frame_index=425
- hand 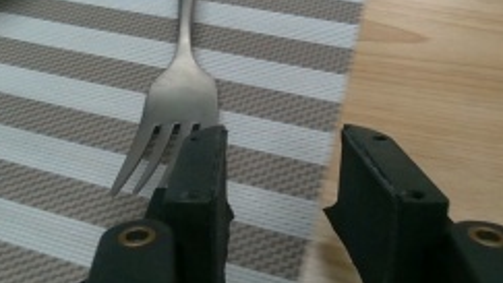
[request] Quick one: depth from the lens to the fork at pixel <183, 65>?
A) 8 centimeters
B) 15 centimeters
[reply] B
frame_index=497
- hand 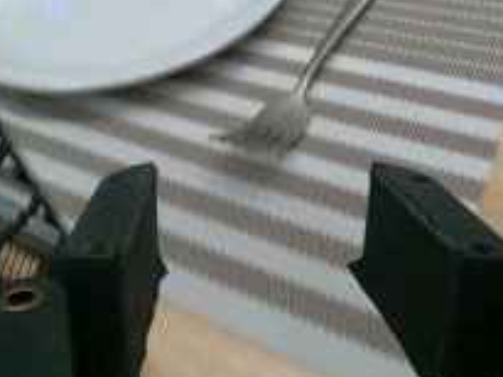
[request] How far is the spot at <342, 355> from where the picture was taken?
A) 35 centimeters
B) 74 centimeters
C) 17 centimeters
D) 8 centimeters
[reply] C
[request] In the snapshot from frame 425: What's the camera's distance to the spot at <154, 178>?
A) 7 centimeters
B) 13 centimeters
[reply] B
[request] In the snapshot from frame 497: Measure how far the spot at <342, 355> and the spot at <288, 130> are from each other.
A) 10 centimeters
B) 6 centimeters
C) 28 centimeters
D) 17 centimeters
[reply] A
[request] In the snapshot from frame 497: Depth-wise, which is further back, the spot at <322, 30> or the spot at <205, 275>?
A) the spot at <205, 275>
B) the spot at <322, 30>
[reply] B
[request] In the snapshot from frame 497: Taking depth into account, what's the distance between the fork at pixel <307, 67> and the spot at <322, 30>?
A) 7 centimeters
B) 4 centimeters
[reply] B
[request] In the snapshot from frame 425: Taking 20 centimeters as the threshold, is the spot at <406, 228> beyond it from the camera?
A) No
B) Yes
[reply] A
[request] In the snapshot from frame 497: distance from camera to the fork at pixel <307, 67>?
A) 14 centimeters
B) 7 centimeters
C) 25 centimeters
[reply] C
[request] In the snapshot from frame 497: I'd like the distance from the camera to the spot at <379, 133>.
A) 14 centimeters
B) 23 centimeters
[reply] B
